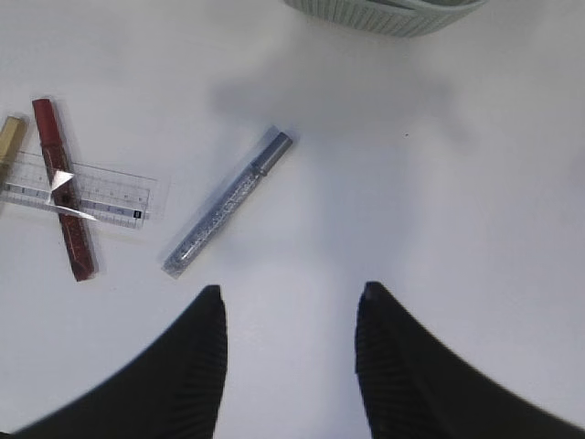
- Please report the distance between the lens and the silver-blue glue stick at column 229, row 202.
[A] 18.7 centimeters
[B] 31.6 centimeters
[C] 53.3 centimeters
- B
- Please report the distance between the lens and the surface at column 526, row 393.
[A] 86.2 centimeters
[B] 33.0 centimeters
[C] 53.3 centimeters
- B
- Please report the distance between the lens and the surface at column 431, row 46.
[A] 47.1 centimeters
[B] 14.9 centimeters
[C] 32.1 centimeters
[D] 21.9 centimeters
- C
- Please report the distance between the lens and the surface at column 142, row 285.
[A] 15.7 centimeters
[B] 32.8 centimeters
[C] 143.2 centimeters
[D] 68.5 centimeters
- B
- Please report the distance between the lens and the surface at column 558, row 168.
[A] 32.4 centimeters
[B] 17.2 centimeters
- A
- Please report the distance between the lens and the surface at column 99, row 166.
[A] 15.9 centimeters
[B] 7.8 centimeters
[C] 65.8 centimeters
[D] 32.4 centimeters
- D
